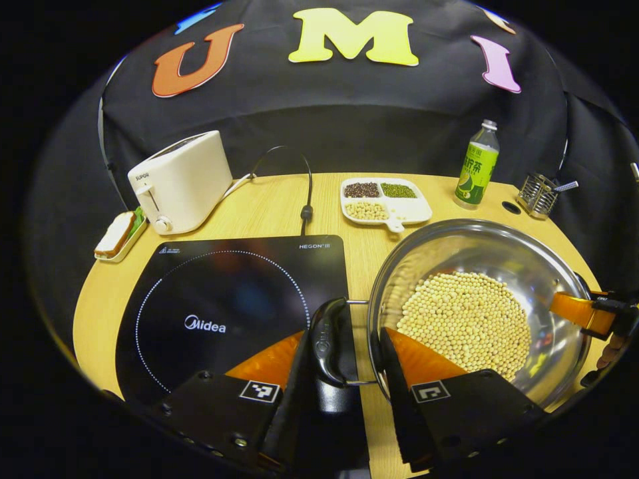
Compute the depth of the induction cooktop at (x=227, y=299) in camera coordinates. 185mm
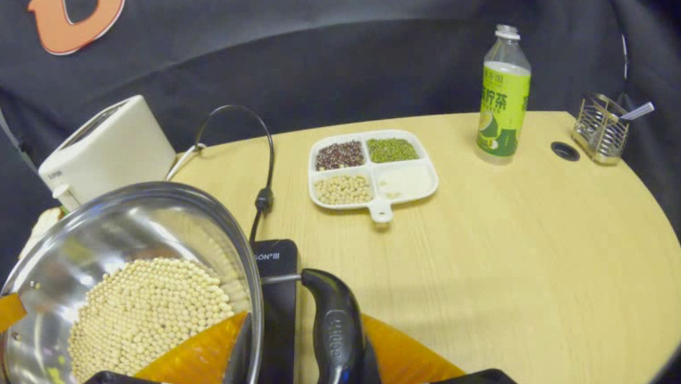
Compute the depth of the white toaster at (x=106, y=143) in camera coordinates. 272mm
